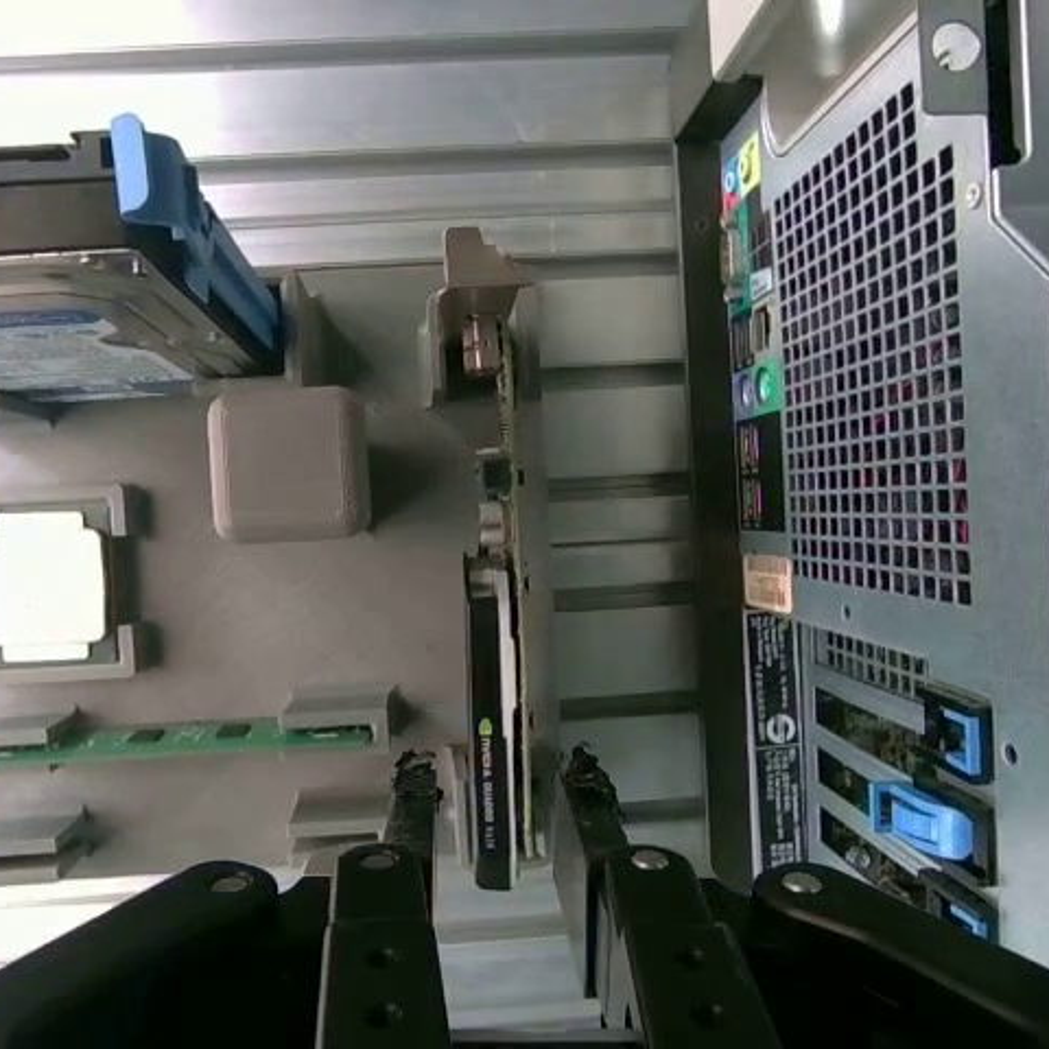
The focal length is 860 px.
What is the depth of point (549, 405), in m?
0.310
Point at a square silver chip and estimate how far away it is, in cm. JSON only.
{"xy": [42, 588], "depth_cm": 28.3}
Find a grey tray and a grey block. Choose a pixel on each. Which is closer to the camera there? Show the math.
Grey tray: pixel (178, 831), depth ≈ 30.3 cm
Grey block: pixel (289, 460), depth ≈ 16.2 cm
Depths: 16.2 < 30.3
Closer: grey block
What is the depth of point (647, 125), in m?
0.308
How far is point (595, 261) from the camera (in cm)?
30.9
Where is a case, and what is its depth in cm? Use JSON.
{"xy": [897, 438], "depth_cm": 19.4}
